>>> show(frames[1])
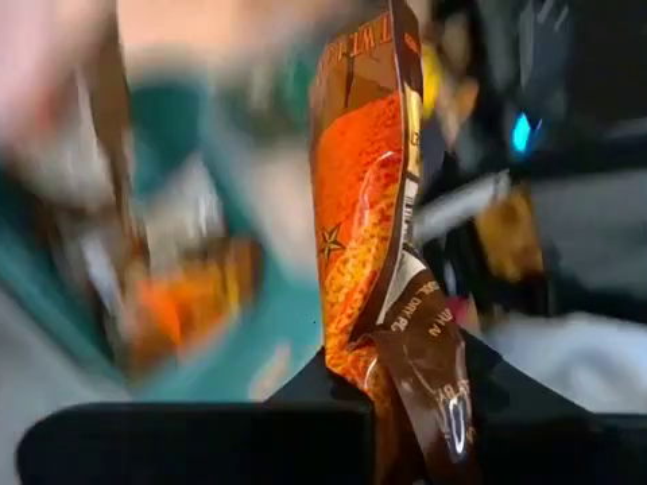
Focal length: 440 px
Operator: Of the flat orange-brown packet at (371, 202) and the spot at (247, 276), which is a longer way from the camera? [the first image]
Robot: The spot at (247, 276)
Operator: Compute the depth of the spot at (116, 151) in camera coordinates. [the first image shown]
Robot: Approx. 8 inches
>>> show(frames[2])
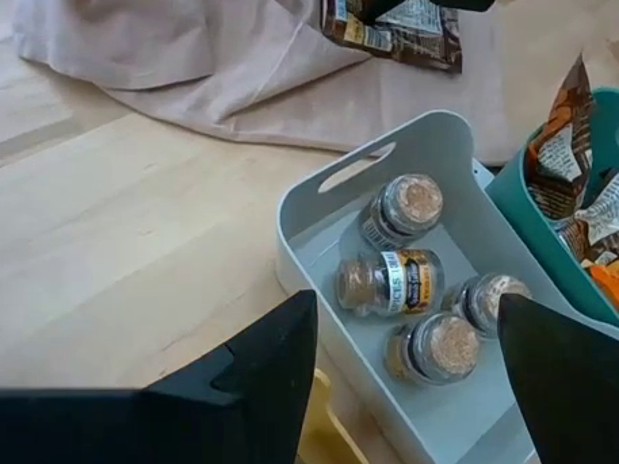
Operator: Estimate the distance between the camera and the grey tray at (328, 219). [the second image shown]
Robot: Approx. 12 inches
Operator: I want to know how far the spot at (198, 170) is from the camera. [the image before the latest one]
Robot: Approx. 11 inches
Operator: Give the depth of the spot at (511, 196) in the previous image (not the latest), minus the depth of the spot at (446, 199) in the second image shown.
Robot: 13 inches
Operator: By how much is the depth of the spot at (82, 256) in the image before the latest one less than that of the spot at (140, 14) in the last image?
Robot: 2 inches
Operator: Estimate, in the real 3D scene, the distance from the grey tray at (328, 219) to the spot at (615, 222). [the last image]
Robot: Approx. 9 inches
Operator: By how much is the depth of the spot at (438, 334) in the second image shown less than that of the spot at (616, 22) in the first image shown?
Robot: 73 inches
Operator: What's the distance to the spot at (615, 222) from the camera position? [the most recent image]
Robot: Approx. 12 inches
